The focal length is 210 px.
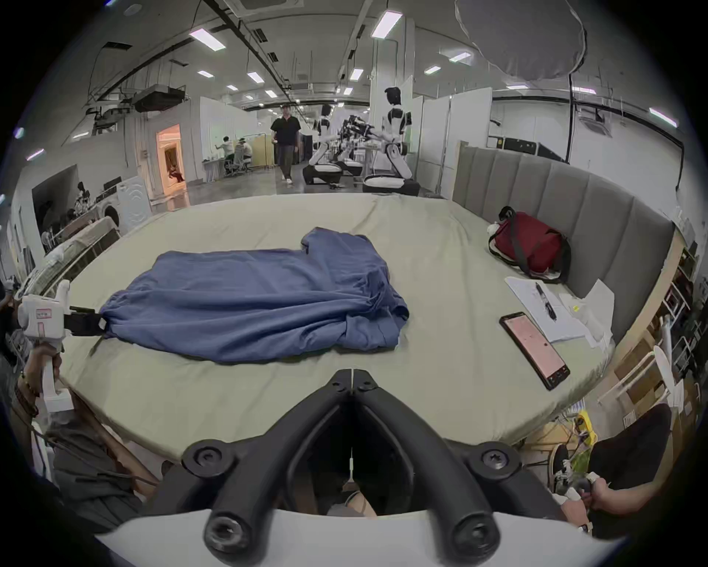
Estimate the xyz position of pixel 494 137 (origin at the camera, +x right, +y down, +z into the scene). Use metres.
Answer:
(2.990, -3.130, 3.069)

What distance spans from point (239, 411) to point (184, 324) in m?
0.162

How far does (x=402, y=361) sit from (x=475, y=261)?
386 mm

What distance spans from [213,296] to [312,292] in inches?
6.96

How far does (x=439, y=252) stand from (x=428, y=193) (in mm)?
3207

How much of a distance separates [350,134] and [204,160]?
5.098 m

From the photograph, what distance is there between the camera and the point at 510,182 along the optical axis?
0.620m

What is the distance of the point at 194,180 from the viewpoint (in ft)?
16.363

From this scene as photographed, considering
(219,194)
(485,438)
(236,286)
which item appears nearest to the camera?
(485,438)

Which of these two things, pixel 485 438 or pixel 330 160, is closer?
pixel 485 438

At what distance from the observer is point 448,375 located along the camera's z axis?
0.791ft

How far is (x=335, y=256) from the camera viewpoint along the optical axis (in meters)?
0.446

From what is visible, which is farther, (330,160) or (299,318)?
(330,160)

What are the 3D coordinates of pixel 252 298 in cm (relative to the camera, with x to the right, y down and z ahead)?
(-16.1, 2.3, 30.7)

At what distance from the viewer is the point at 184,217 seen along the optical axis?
78.8 centimetres

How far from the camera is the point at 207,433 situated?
0.155m

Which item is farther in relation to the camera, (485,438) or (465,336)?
(465,336)

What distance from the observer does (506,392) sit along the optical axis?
8.28 inches

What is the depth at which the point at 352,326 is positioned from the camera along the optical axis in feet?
0.921

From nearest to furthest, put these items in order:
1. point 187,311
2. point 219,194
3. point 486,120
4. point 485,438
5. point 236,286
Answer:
point 485,438 < point 187,311 < point 236,286 < point 486,120 < point 219,194

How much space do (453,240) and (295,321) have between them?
1.732 ft

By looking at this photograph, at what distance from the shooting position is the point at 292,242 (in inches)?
20.86

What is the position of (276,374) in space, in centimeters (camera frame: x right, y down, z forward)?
(-9.8, 11.3, 23.5)
